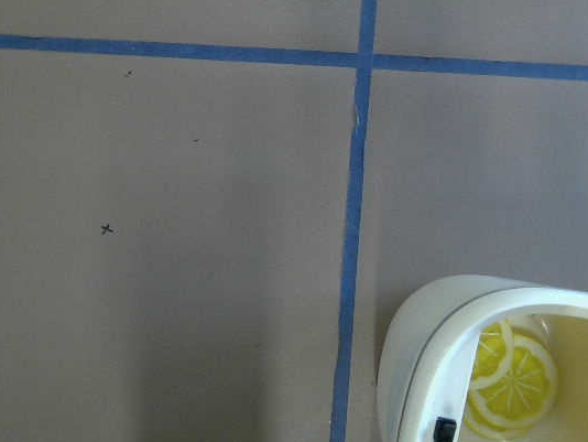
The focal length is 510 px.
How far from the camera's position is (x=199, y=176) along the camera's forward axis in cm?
35.0

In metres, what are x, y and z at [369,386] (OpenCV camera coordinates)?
(0.051, 0.112, 0.342)

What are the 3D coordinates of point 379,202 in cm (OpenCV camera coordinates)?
(5.8, -1.3, 34.3)

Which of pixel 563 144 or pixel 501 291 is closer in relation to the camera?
pixel 501 291

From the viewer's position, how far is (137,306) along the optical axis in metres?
0.351

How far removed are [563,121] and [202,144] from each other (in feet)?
0.800

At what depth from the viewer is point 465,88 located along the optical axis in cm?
34.1

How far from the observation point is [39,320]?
0.354 meters

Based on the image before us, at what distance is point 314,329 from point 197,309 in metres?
0.081

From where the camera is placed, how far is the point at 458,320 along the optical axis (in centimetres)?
20.9

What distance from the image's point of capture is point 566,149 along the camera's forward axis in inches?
13.30

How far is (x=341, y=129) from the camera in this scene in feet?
1.131

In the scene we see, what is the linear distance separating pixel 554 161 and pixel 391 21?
0.144 metres

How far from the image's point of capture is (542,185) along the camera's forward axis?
338 millimetres

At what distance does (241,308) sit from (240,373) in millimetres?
44

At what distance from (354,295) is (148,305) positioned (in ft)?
0.462

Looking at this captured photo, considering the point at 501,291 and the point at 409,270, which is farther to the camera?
the point at 409,270

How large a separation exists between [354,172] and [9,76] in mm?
248

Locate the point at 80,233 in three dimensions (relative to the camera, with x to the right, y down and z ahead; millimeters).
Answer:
(-146, 8, 353)

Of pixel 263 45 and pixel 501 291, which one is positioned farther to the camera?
pixel 263 45

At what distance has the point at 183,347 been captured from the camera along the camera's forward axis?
34.9cm
